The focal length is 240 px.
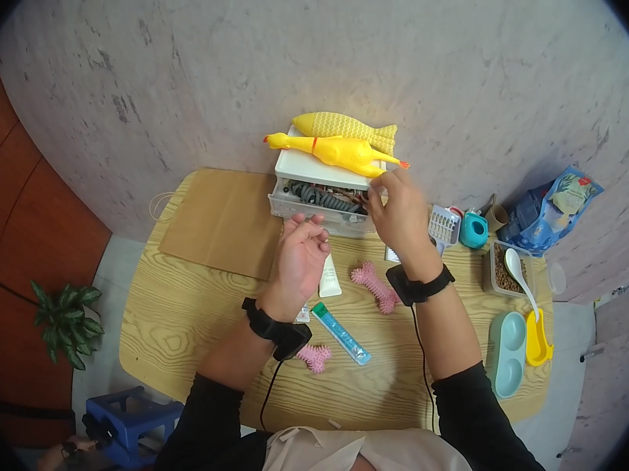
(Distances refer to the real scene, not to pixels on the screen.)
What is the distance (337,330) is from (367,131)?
38.8 cm

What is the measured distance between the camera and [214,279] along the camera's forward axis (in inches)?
19.66

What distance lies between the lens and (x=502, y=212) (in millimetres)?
521

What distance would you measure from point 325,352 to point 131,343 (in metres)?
0.456

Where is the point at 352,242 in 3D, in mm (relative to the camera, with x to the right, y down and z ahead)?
(87, 16, 549)

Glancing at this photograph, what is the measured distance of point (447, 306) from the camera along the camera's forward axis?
0.989 feet

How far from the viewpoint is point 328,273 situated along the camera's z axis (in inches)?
19.43

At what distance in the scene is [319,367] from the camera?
40.0cm

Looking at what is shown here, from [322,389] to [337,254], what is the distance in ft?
0.950

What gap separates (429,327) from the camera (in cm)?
31.2

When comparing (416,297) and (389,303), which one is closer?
(416,297)

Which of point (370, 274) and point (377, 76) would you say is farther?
point (370, 274)

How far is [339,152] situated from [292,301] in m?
0.245

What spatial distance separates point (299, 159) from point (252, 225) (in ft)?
0.674

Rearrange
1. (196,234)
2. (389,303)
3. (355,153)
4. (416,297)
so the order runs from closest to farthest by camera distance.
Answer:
(416,297), (355,153), (389,303), (196,234)

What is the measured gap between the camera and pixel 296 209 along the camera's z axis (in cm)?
41.0

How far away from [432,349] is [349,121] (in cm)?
41.2

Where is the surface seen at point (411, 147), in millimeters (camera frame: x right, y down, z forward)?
(208, -187, 465)

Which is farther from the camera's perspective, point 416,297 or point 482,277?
point 482,277

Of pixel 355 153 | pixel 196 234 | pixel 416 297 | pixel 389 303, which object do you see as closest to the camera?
pixel 416 297

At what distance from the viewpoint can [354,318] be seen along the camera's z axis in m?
0.466

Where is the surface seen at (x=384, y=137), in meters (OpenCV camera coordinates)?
(0.133, -0.185, 0.421)

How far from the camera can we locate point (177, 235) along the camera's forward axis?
508mm
